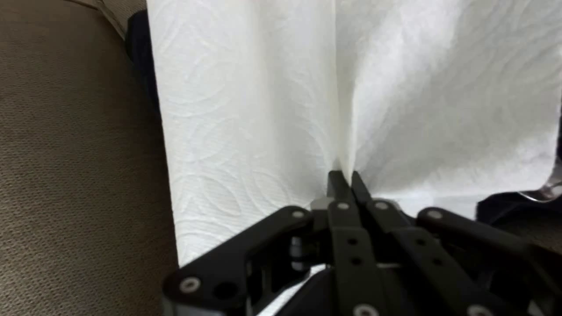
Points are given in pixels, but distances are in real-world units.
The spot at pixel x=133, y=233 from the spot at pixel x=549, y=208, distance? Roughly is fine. 35 centimetres
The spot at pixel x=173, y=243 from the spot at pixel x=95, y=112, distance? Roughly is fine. 17 centimetres
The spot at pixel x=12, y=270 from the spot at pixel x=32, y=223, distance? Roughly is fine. 4 centimetres
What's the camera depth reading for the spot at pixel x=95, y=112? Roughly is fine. 36 centimetres
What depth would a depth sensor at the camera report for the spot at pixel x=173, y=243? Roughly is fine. 34 centimetres
